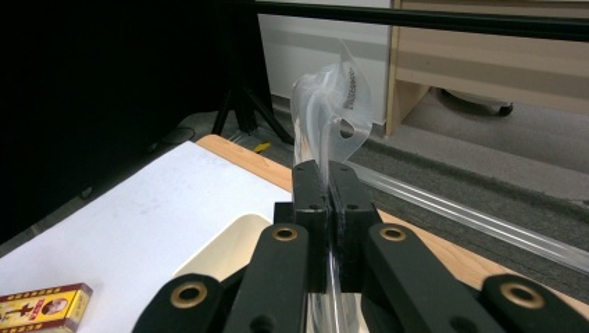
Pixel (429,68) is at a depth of 4.1ft.
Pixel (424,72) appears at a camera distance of 4.2ft.
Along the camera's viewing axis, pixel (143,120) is 5.0ft out.
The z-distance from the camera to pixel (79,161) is 4.5ft.
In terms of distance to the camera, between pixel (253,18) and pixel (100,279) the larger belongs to pixel (253,18).
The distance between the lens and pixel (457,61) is 3.8ft.
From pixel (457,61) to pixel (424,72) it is 0.4ft.
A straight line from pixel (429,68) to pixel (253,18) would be 2.6ft long.
